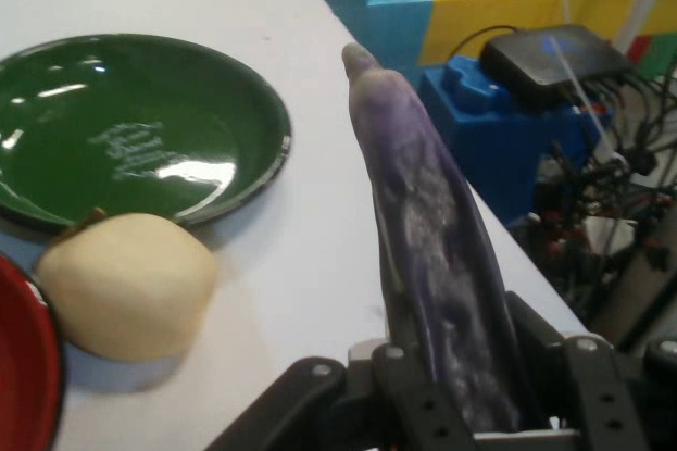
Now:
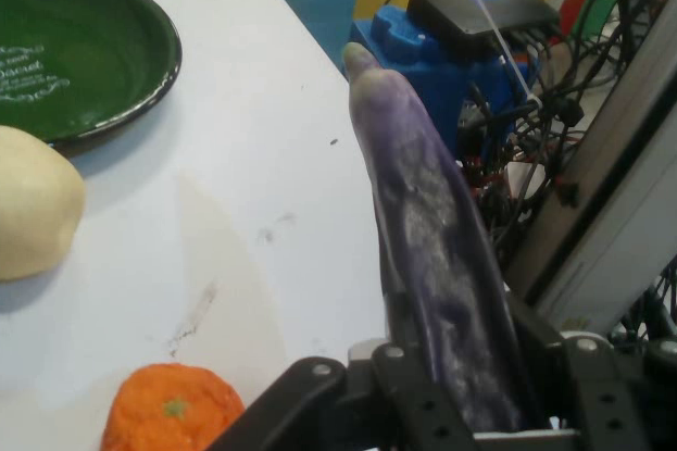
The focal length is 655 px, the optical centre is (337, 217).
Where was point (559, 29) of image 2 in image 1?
[632, 78]
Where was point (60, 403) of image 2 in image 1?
out of view
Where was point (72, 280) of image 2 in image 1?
[203, 359]
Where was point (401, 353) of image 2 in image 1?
on the gripper
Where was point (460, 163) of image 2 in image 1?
[537, 217]
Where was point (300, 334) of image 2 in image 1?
hidden
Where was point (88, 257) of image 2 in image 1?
[216, 334]
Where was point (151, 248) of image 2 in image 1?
[272, 325]
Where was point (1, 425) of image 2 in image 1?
out of view
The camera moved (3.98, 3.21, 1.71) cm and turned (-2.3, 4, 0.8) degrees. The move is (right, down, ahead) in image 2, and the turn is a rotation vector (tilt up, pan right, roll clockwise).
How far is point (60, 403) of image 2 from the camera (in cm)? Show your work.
In image 1: out of view, so can't triangulate
Estimated depth: about 29.8 cm
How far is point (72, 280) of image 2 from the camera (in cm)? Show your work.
In image 1: (203, 359)
Lens distortion: small
Without the rotation = (203, 359) rotated by (2.3, -4, -0.8) degrees = (158, 336)
Disparity in x = 158 - 72 = 86 px
Pixels from centre = 158 - 337 = -179 px
Depth = (focal length * move right - pixels from centre * move ahead) / disparity = (655 * 3.98 - (-179) * 1.71) / 86 = (2606.9 - (-306.09)) / 86 = 2912.99 / 86 = 33.9 cm
